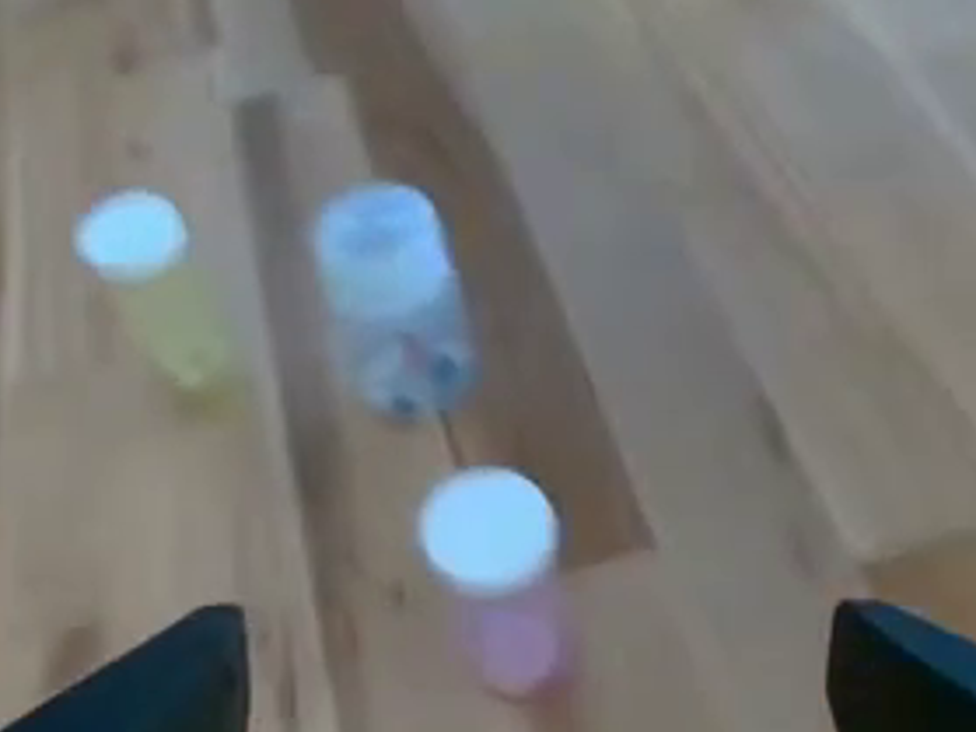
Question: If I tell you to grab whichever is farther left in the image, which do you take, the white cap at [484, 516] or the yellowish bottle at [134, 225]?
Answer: the yellowish bottle

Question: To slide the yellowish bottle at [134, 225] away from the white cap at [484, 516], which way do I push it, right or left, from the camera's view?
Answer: left

